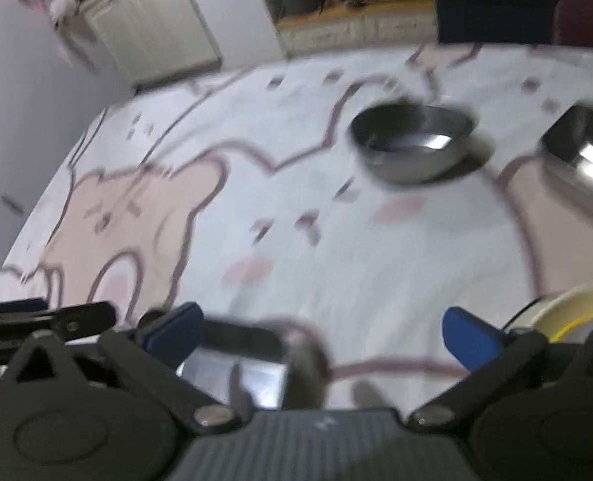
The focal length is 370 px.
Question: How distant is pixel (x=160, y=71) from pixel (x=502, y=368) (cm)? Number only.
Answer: 284.2

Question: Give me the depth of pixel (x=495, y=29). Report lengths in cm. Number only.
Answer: 84.8

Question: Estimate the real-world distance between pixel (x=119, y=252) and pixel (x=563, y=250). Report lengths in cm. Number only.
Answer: 45.3

